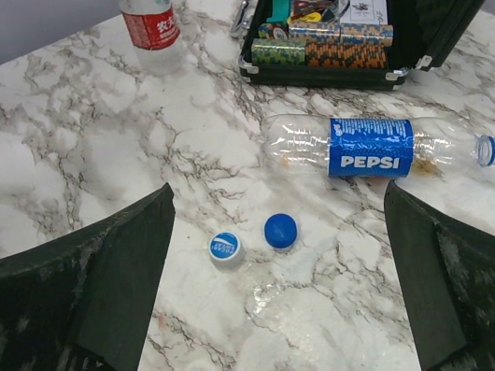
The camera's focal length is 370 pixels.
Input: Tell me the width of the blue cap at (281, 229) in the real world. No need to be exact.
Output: Roughly 3 centimetres.
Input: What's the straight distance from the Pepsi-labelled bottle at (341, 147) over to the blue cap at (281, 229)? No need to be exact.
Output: Roughly 9 centimetres.
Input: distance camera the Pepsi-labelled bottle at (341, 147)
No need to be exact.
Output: Roughly 34 centimetres.
